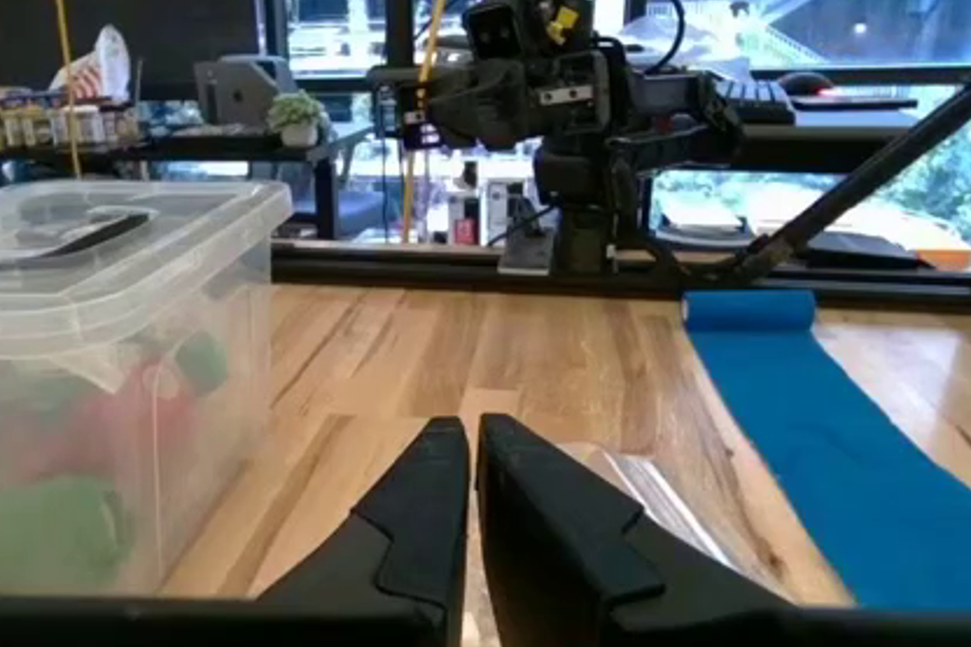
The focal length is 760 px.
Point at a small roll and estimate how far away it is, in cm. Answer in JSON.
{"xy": [715, 309], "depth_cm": 61.2}
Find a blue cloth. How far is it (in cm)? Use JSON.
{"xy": [927, 554], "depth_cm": 34.8}
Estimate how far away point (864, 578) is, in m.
0.336
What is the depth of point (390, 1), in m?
1.165
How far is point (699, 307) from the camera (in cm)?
61.5
